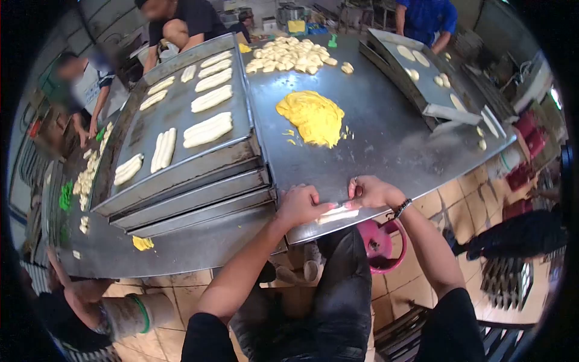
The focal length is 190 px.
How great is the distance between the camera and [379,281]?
1.07 metres

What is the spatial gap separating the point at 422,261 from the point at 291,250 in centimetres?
99.0

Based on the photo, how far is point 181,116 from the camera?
1.211ft

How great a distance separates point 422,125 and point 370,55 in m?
0.44

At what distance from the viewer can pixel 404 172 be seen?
453mm

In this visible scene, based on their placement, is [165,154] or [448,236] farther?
[448,236]

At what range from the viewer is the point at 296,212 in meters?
0.34

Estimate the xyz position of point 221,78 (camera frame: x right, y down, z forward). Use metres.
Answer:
(-0.175, -0.273, 0.392)

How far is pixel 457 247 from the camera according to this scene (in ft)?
3.40

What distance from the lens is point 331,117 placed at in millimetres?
516

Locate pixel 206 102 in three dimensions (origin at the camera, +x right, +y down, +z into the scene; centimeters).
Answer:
(-18.4, -18.1, 34.7)

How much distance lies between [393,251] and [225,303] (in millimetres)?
857

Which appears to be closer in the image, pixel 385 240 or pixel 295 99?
pixel 295 99

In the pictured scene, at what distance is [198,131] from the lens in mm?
299

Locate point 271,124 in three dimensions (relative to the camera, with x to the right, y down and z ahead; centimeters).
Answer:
(-5.6, -17.8, 52.4)

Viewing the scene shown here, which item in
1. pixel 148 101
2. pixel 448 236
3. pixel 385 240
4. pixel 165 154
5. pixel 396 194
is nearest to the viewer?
pixel 165 154

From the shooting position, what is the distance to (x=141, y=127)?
377 millimetres

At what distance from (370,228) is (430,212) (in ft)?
3.08

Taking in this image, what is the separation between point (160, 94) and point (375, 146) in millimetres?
706

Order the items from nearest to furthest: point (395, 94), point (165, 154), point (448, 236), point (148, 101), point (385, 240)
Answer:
point (165, 154), point (148, 101), point (395, 94), point (385, 240), point (448, 236)

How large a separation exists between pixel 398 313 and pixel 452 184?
1392 mm

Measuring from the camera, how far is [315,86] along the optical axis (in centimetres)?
60.2

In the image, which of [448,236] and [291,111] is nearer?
[291,111]
